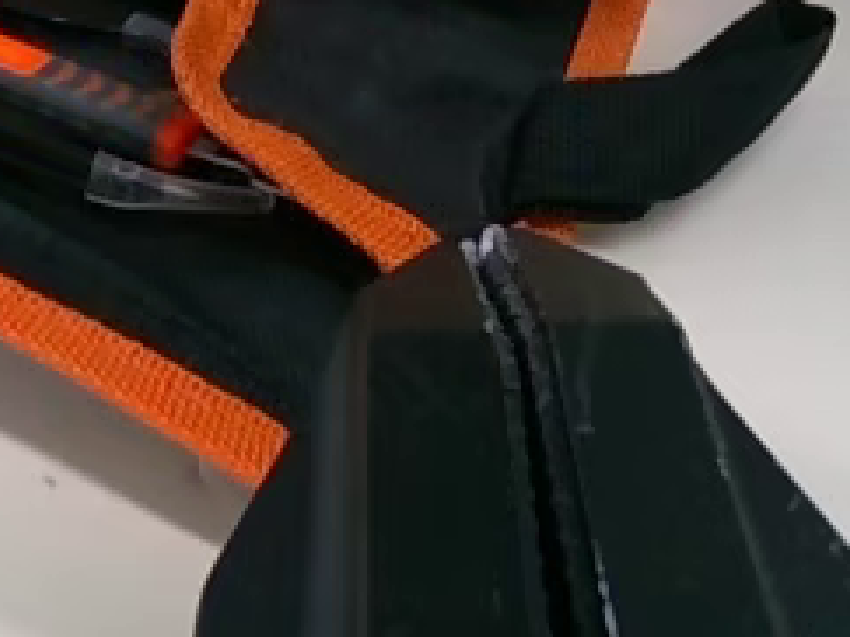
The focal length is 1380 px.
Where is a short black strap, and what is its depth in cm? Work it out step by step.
Pixel: (603, 148)
Opposite edges: (653, 75), (698, 188)
Size in pixels = √((698 - 653)² + (188 - 75)²) = 122 px
Real size ≈ 1.7 cm
Distance from the camera = focal length × real size / size in pixels = 1380 × 1.7 / 122 = 19.2 cm
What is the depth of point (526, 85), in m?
0.197
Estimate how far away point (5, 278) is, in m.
0.163
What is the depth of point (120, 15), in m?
0.202
